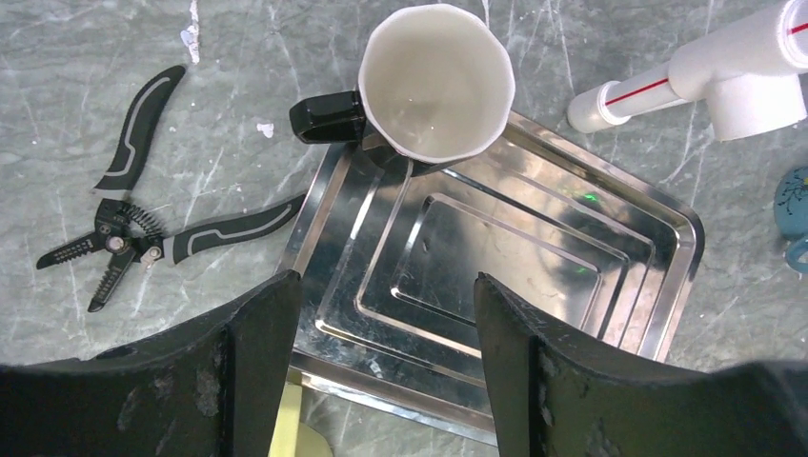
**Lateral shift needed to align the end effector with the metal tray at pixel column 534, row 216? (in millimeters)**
right by 116

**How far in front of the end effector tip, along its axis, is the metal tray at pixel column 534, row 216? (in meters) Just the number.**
0.151

